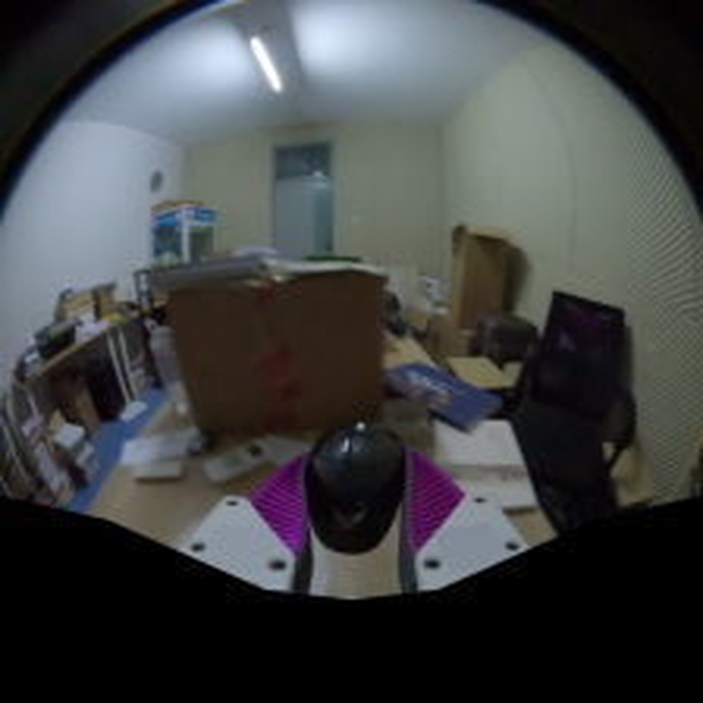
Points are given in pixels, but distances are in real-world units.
Prompt: From the spot at (x=462, y=390), how far is the spot at (x=513, y=337)?
Response: approx 122 cm

Prompt: Out of the spot at (x=334, y=315) and the spot at (x=513, y=337), which is closer in?
Response: It's the spot at (x=334, y=315).

Prompt: Quick check: how far is the spot at (x=334, y=315) from the spot at (x=453, y=171)?
Response: Close to 358 cm.

Prompt: Please determine whether the spot at (x=453, y=171) is closer to the camera than the spot at (x=462, y=390).
Response: no

Prompt: Can you tell me which is farther away, the spot at (x=525, y=161) or the spot at (x=280, y=167)?
Response: The spot at (x=280, y=167), by depth.

Prompt: Please tell me the depth of the spot at (x=431, y=227) as seen from the camera.
Response: 348 cm or so.

